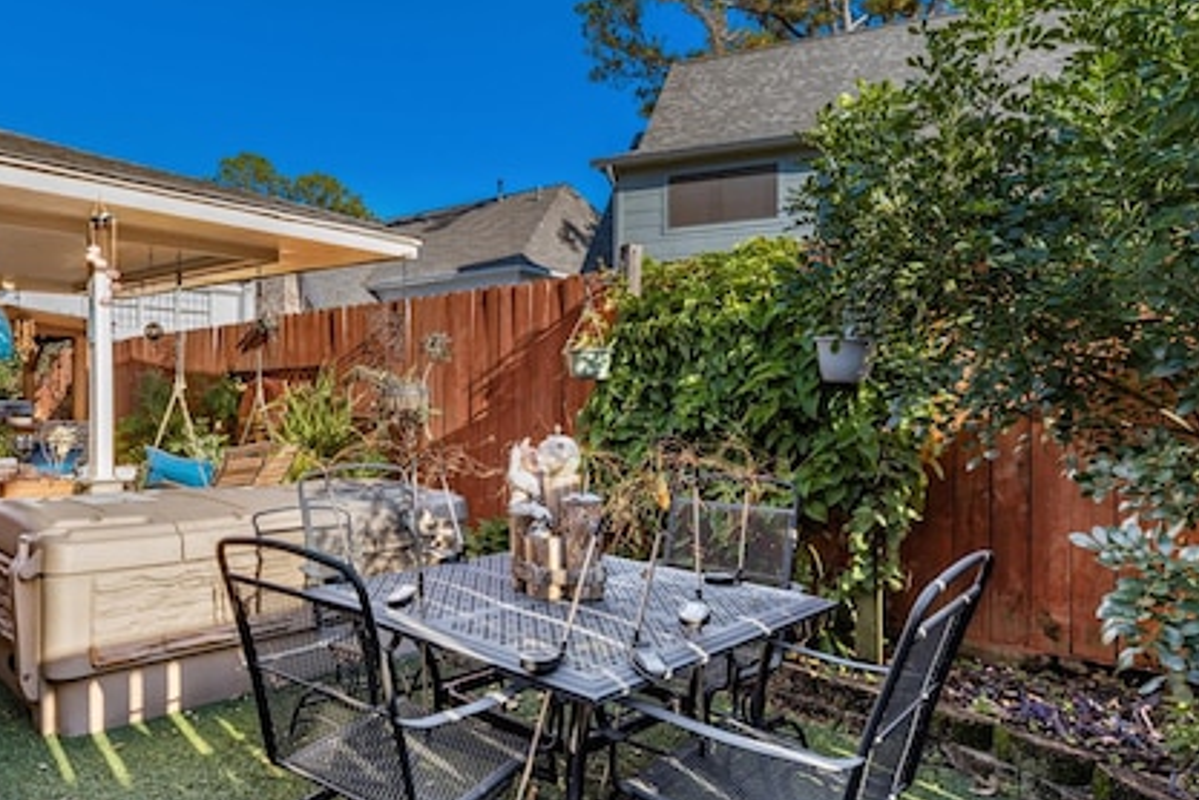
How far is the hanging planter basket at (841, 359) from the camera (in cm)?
340.2
